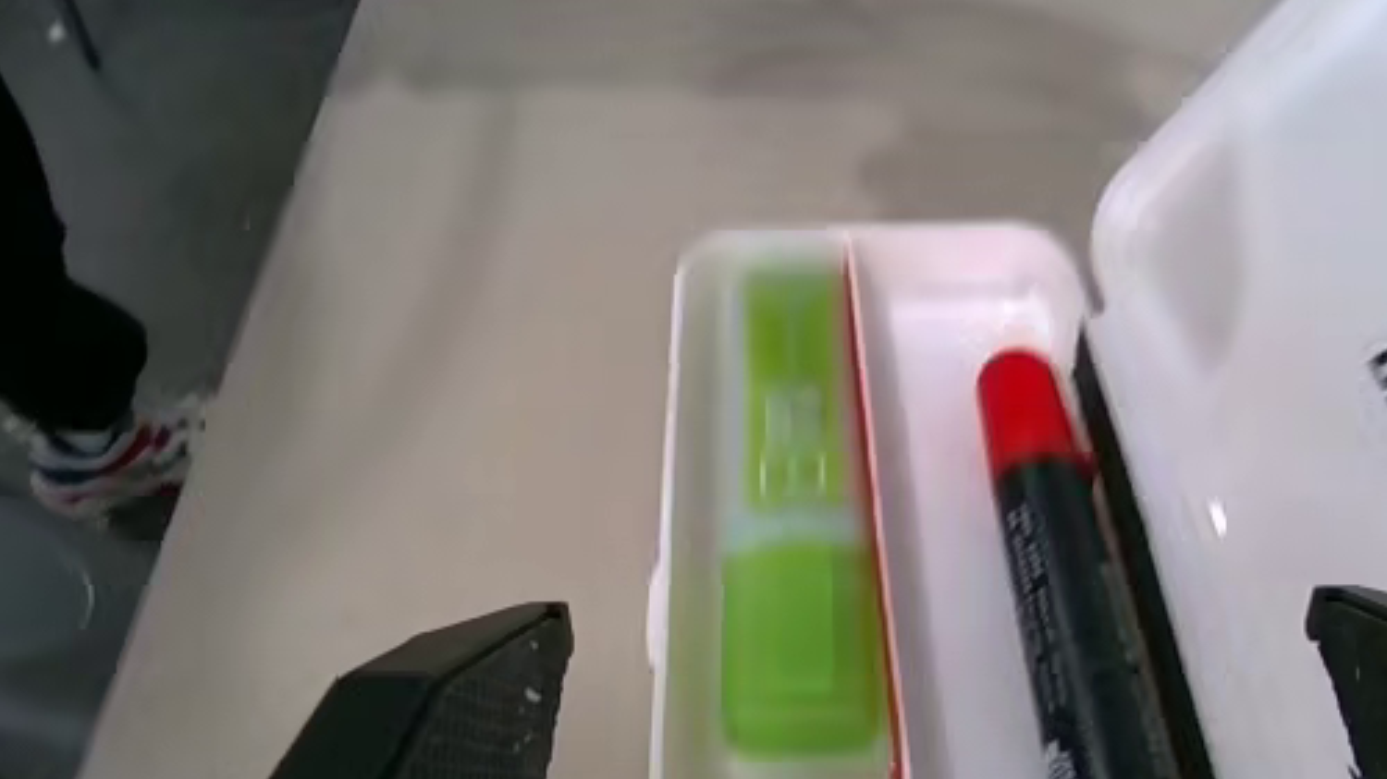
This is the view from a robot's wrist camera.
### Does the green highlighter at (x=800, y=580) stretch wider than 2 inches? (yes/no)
no

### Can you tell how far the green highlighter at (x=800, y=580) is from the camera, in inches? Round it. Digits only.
7

